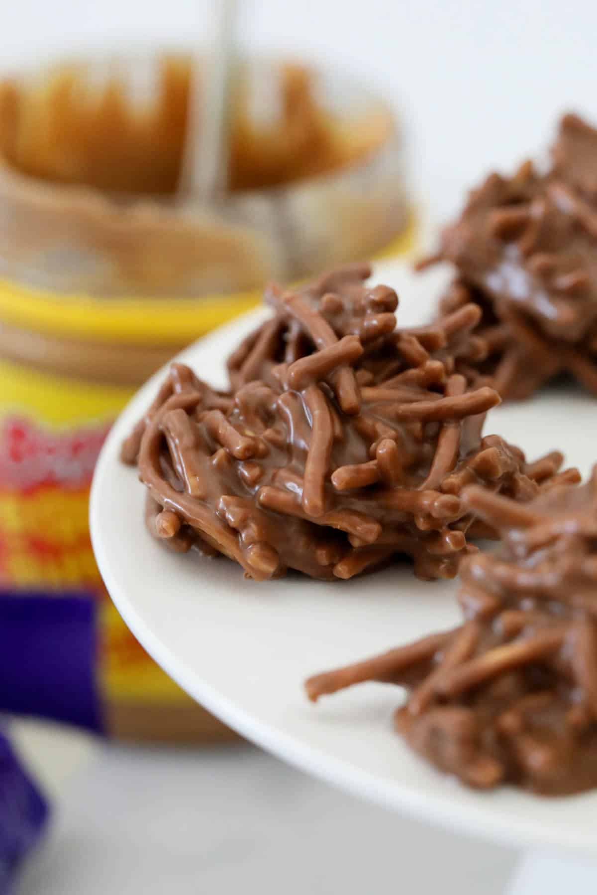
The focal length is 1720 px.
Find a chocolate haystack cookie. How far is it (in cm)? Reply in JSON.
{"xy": [330, 441], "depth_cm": 23.5}
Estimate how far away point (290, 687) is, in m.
0.219
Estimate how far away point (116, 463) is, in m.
0.264
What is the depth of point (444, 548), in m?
0.235
